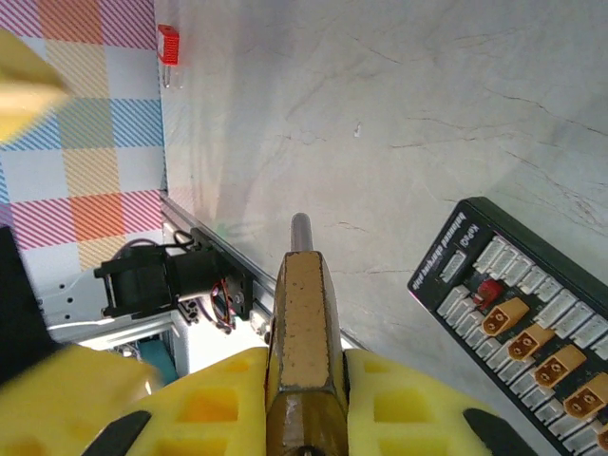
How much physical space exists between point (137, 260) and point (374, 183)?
29.6 cm

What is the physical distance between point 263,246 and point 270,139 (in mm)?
118

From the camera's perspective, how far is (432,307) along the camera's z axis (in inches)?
8.23

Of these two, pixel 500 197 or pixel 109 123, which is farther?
pixel 109 123

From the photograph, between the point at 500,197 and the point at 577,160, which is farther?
the point at 500,197

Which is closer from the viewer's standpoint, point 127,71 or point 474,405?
point 474,405

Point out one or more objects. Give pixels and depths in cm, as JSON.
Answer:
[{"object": "brass padlock", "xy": [304, 313], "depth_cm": 7.4}, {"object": "steel shackle", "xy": [300, 228], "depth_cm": 11.6}, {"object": "charging board", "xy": [532, 294], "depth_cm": 16.6}]

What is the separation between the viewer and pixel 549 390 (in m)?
0.165

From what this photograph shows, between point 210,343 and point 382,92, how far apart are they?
521 millimetres

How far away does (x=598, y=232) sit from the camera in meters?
0.155

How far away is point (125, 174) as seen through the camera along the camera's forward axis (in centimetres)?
71.9

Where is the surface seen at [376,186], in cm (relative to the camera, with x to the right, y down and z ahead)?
(5.3, -2.9, 25.6)

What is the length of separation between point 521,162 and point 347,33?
150 millimetres

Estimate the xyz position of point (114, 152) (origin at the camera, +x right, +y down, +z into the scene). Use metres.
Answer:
(-0.347, -0.144, 0.696)

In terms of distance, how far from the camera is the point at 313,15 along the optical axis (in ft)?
0.927

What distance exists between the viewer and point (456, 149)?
7.97 inches

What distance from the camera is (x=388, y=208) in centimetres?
25.1

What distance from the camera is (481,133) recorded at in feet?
0.622
